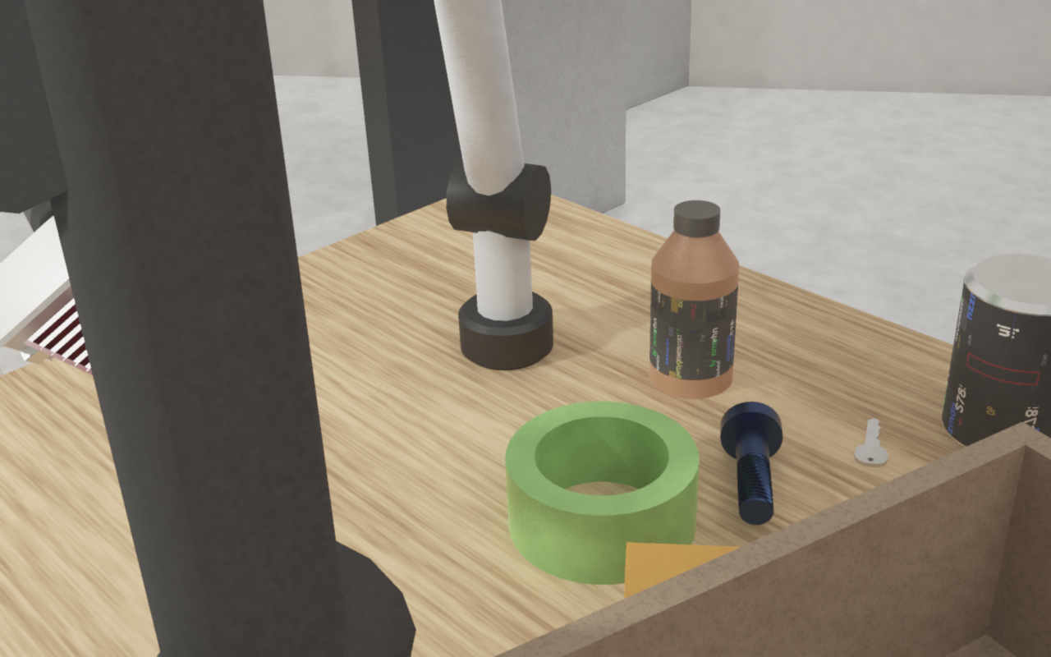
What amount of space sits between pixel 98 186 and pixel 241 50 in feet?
0.16

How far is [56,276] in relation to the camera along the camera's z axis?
524mm

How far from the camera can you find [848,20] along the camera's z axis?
3.11m

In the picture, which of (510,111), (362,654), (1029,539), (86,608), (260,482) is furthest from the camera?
(510,111)

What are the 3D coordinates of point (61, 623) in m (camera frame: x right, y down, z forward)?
(-0.249, 0.158, 0.639)

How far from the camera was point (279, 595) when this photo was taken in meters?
0.36

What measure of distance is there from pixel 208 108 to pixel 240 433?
0.09m

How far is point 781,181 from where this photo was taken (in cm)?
268.2

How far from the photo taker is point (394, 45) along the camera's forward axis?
5.815 ft

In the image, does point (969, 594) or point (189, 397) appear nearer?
point (189, 397)

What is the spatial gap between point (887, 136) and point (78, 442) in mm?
2471

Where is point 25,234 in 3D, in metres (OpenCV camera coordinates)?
(-1.082, -0.204, 2.580)

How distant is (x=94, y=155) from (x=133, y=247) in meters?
0.03

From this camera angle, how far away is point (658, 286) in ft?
2.56

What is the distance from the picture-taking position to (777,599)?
0.50m

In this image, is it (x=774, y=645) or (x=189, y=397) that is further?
(x=774, y=645)

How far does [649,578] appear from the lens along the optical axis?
57.0 centimetres

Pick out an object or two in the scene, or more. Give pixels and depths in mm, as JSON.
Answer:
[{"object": "key", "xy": [871, 447], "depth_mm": 745}, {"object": "bolt", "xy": [752, 452], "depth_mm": 703}]
